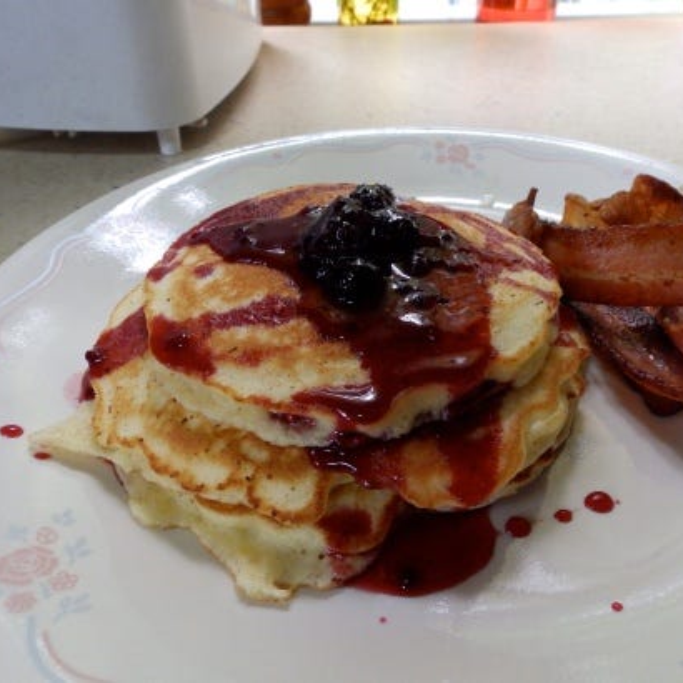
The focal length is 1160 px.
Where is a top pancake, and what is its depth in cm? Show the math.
Location: (322, 347)
Edges: (99, 340), (555, 327)
Size in the image = √((555 - 99)² + (340 - 327)²) = 456 px
Physical size ≈ 11.6 cm
Depth = focal length · physical size / size in the image = 1160 · 11.6 / 456 = 29.5 cm
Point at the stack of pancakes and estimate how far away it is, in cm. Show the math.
Location: (322, 390)
Edges: (32, 440), (587, 350)
Size in the image = √((587 - 32)² + (440 - 350)²) = 562 px
Physical size ≈ 14.2 cm
Depth = focal length · physical size / size in the image = 1160 · 14.2 / 562 = 29.3 cm
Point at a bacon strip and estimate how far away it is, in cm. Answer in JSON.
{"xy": [635, 264], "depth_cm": 33.4}
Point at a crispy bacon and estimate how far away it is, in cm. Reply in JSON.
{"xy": [648, 292], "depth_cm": 33.0}
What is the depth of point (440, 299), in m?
0.297
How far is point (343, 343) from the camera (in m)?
0.288
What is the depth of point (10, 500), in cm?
28.8
